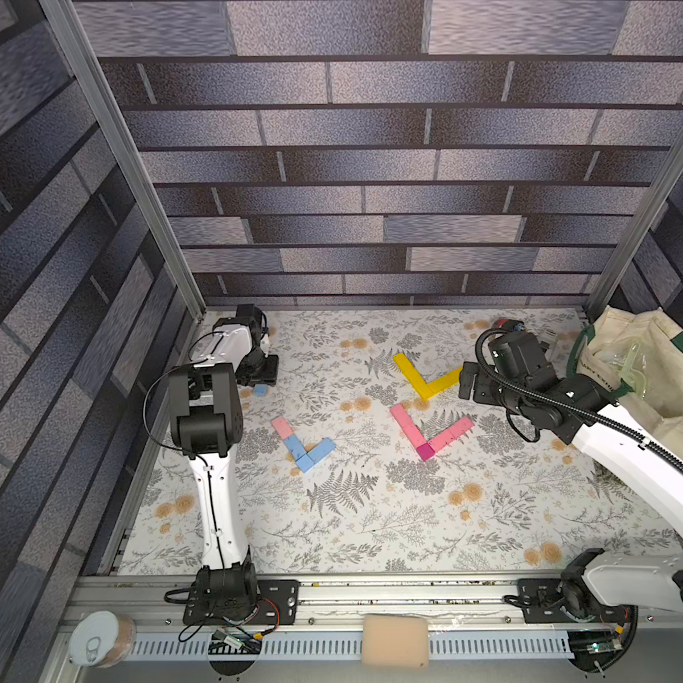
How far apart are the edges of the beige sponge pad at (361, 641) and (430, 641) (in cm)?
11.8
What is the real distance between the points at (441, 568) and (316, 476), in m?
0.318
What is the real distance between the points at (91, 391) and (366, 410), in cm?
57.8
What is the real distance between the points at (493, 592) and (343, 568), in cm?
28.9
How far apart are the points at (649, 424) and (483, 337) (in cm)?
41.1
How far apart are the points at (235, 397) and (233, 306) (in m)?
0.696
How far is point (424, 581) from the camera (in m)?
0.793
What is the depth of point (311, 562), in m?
0.803
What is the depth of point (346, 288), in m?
1.227
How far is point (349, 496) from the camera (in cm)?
88.2
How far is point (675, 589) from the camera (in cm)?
48.6
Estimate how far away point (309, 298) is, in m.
1.260
